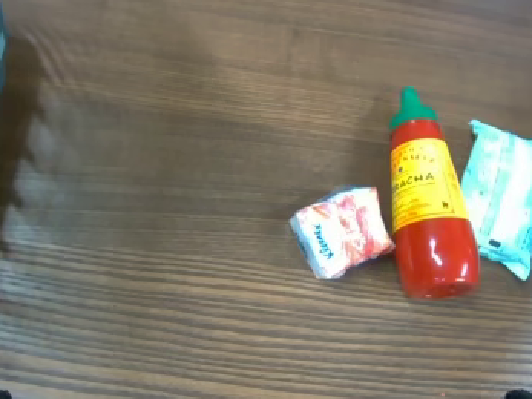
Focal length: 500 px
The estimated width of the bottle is 0.051 m.
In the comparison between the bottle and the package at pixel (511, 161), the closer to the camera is the bottle.
